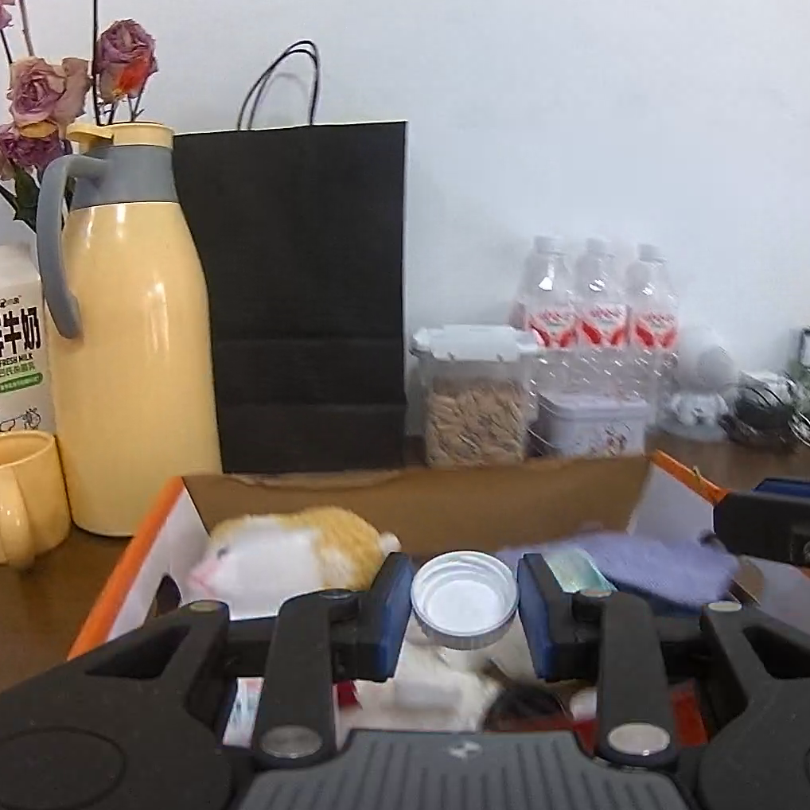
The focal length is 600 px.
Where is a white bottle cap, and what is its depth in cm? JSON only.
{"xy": [464, 600], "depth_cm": 13.6}
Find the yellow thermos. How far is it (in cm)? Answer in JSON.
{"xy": [126, 367], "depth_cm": 36.9}
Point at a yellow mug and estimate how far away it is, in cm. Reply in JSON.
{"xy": [5, 496], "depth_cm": 30.4}
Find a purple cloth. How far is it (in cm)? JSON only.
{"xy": [639, 561], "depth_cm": 29.5}
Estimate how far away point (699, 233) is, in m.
0.681
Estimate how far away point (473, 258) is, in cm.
64.4
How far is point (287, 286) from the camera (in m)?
0.514
